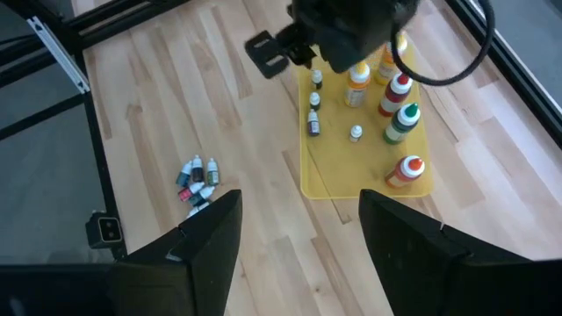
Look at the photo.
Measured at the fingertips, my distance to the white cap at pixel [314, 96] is thirty-nine centimetres.
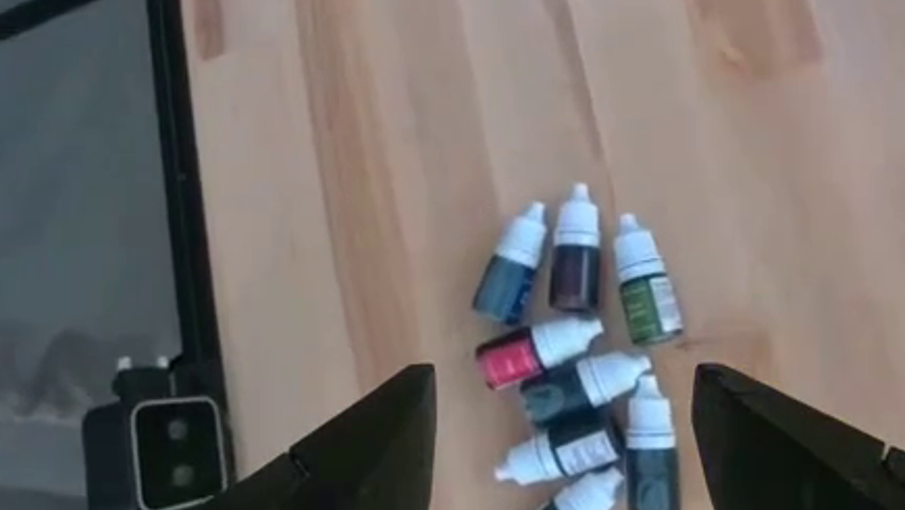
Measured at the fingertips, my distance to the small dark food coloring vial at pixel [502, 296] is fifteen centimetres.
